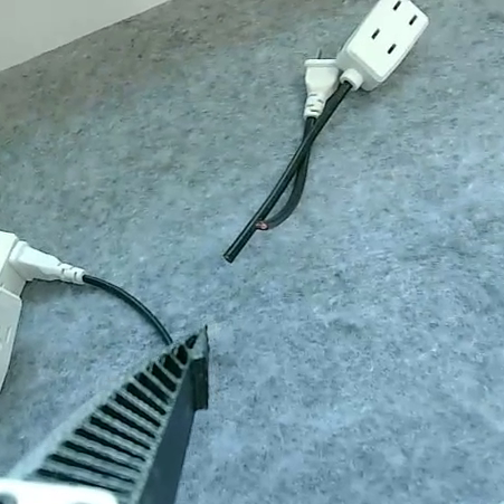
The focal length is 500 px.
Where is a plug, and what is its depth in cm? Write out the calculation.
Position in the image: (395, 22)
Edges: (358, 27), (401, 61)
Span in the image = √((401 - 358)² + (61 - 27)²) = 55 px
Real span ≈ 2.9 cm
Distance from the camera = focal length · real span / span in the image = 500 · 2.9 / 55 = 26.4 cm
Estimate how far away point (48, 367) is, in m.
0.245
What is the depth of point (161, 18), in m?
0.386
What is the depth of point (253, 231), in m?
0.248
